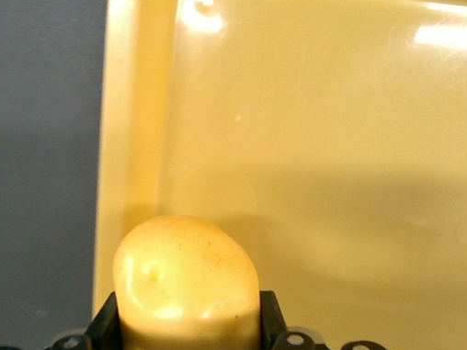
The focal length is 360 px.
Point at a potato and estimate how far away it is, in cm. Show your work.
Location: (184, 300)
Opposite edges: (119, 313), (259, 309)
Apparent size = sqrt((259 - 119)^2 + (313 - 309)^2) = 140 px
True size ≈ 5.3 cm
Distance from the camera = focal length * true size / apparent size = 360 * 5.3 / 140 = 13.6 cm
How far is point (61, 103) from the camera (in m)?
0.197
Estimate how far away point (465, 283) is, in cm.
19.5
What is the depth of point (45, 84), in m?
0.195
